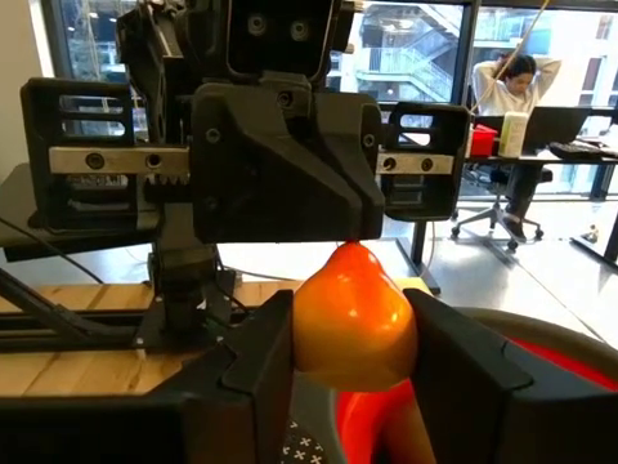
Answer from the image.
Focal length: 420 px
the orange pear-shaped toy fruit near 353,321 breadth:
0.026 m
depth at the orange pear-shaped toy fruit near 353,321:
0.086 m
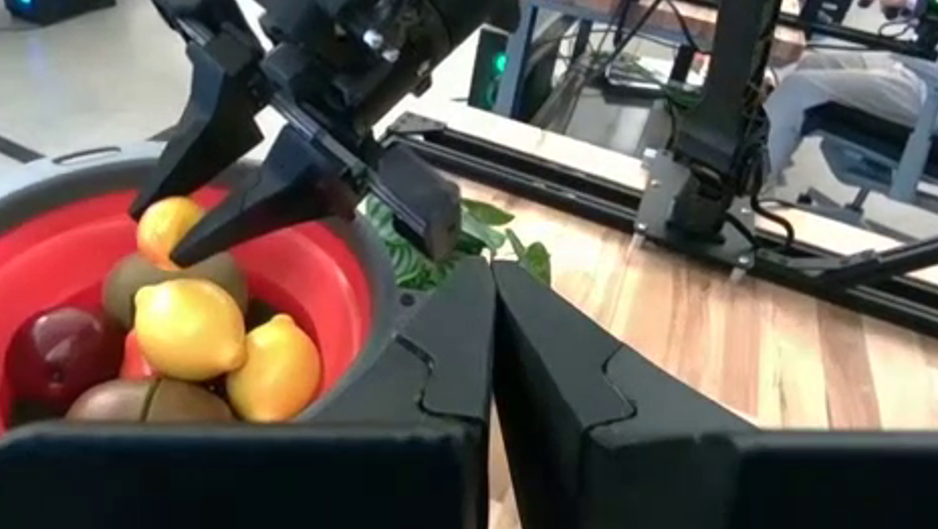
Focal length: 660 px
the smooth yellow plastic lemon near 188,311 breadth:
0.044 m
depth at the dark red fruit near 67,344:
0.281 m
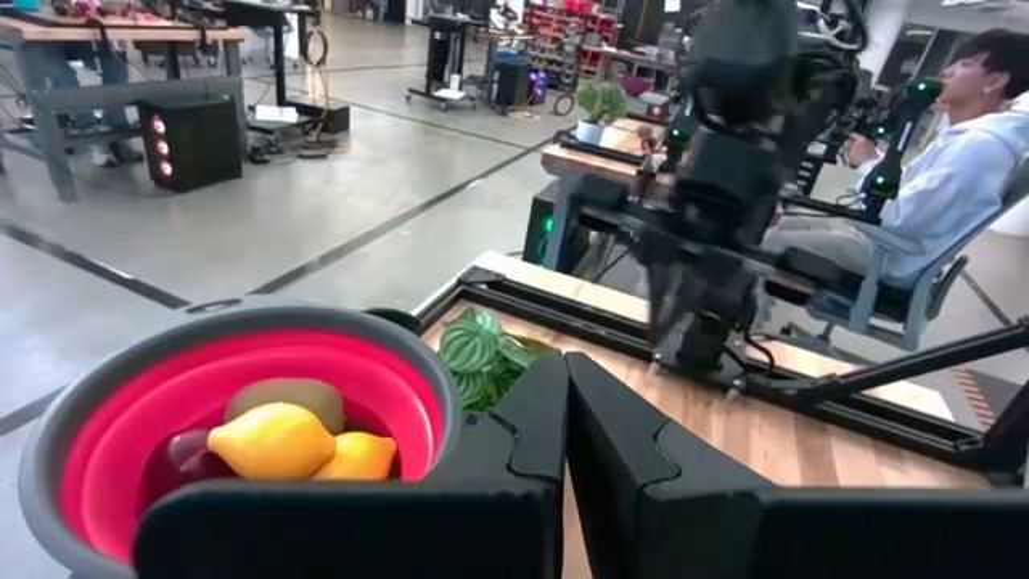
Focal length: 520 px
the plant near 598,95 breadth:
0.178 m
depth at the bowl near 155,393:
0.298 m
